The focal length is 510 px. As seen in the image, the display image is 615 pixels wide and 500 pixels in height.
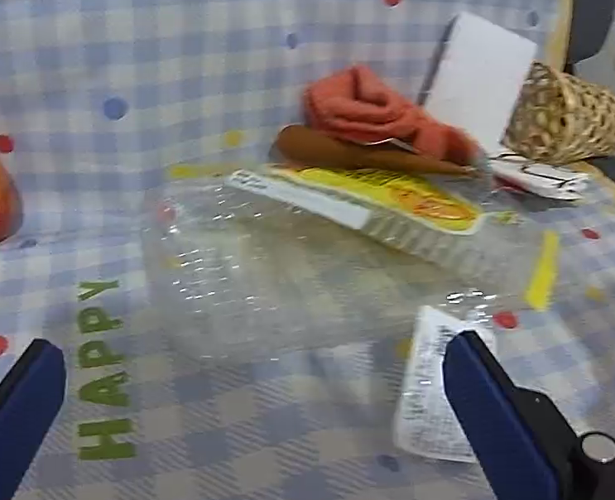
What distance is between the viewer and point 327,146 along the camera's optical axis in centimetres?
32.9

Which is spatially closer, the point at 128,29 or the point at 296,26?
the point at 128,29

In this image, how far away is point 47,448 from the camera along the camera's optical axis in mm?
175

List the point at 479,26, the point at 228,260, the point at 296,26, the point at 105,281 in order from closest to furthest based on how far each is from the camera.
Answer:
the point at 105,281, the point at 228,260, the point at 296,26, the point at 479,26

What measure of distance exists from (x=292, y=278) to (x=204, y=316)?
6.0 cm

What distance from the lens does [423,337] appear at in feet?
0.659

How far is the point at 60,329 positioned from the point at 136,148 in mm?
139

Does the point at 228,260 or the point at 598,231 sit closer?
the point at 228,260

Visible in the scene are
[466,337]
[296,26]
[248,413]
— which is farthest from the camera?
[296,26]

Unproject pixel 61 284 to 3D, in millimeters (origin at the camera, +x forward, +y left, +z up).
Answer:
(255, 133, -21)

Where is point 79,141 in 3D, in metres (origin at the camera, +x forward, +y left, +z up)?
(0.303, 0.148, 0.070)

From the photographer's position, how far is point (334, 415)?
0.196 m

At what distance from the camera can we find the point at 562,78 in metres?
0.374

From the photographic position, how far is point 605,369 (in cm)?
23.4

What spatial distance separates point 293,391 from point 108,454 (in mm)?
79

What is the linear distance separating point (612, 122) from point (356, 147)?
0.283 m

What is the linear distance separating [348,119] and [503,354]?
0.583ft

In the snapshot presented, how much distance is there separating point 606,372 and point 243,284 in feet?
0.660

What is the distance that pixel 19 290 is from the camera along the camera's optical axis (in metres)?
0.249

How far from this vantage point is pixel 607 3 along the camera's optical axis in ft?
1.404

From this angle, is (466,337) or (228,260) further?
(228,260)

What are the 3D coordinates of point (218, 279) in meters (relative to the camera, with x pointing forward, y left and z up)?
(0.264, 0.046, -0.016)

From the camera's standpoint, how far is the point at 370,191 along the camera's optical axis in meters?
0.259
